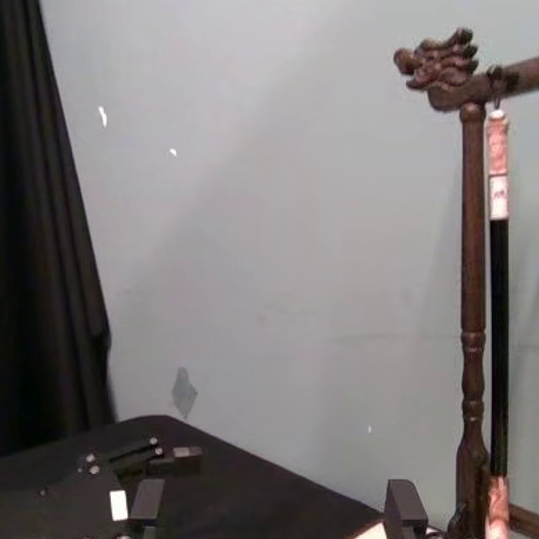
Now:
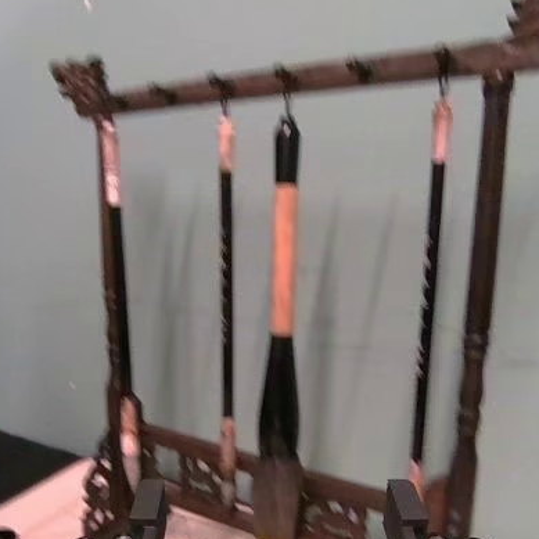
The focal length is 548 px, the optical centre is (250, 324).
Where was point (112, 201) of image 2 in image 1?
[497, 217]
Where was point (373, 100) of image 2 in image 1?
out of view
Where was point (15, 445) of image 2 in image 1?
[303, 488]
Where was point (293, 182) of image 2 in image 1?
out of view
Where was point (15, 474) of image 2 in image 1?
[311, 526]
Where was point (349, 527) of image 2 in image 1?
out of view
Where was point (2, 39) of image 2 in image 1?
[301, 48]
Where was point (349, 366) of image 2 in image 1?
out of view
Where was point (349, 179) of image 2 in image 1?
out of view
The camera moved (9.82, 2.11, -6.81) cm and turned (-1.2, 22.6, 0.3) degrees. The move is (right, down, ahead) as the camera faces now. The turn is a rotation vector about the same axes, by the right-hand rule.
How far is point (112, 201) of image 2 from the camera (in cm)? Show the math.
Match in image 1: (497, 217)
Lens distortion: small
Without the rotation = (497, 217) rotated by (1.2, -22.6, -0.3) degrees = (266, 214)
Parallax in x = 266 − 112 = 154 px
Pixels from centre = 266 − 250 = 16 px
Depth = (focal length × move right − pixels from centre × move ahead) / parallax = (548 × 9.82 − 16 × (-6.81)) / 154 = (5381.36 − (-108.96)) / 154 = 5490.32 / 154 = 35.7 cm
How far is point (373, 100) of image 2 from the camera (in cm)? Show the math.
Match in image 1: out of view, so can't triangulate
Estimated depth ≈ 37.9 cm
